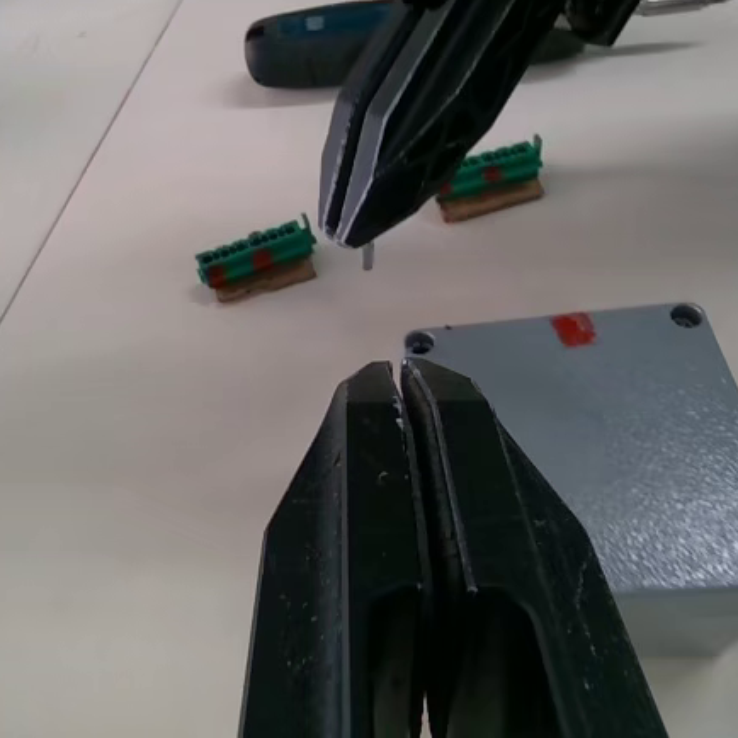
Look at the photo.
Determine the physical width of the small green connector block at [269, 261]. In cm, please. Roughly is fine.
Answer:
roughly 2 centimetres
Give me a length estimate for the small green connector block at [269, 261]. In cm, please. Roughly is fine.
Answer:
roughly 5 centimetres
What's the distance to the small green connector block at [269, 261] from the camera position? In cm, please. Roughly is fine.
Answer:
roughly 27 centimetres
